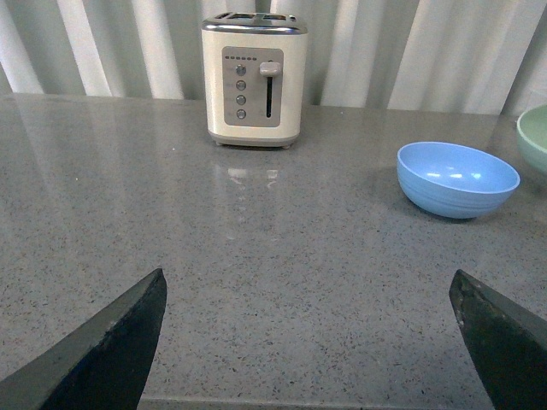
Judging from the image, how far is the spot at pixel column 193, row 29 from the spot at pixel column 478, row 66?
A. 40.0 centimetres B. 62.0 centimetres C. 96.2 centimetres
B. 62.0 centimetres
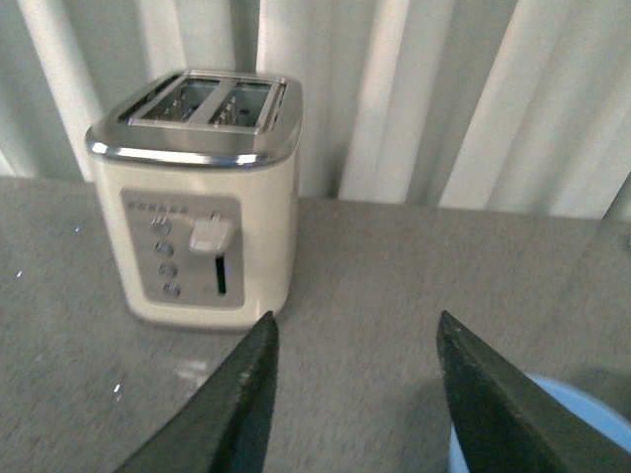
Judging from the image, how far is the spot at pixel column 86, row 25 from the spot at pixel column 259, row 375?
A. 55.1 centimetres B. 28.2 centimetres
A. 55.1 centimetres
